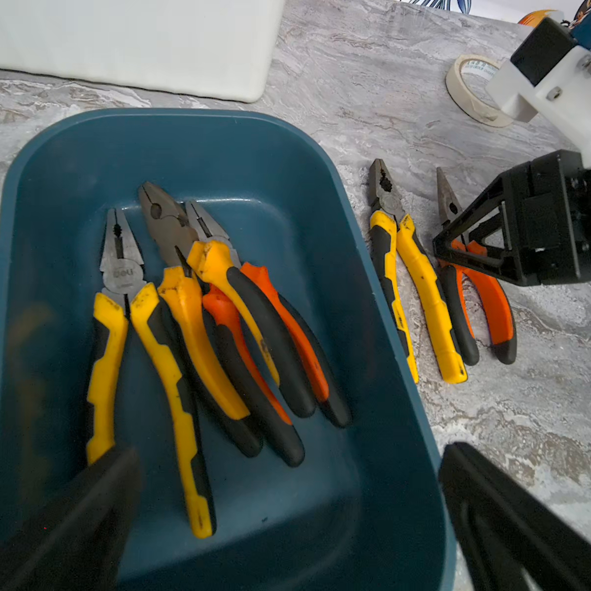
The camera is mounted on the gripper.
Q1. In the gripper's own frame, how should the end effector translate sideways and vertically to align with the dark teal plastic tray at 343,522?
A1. To center the dark teal plastic tray at 343,522 on the tool axis, the gripper moves 27 mm right and 99 mm down.

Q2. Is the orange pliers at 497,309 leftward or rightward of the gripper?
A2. With respect to the fingers, the orange pliers at 497,309 are located on the right.

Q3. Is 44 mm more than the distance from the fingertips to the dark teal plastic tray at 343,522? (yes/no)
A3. No

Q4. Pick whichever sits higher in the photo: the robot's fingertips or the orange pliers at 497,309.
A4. The orange pliers at 497,309 is higher in the photo.

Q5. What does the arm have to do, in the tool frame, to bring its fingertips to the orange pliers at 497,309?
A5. In the end effector's own frame, reaching the orange pliers at 497,309 takes a move of 153 mm right, 42 mm down and 148 mm forward.

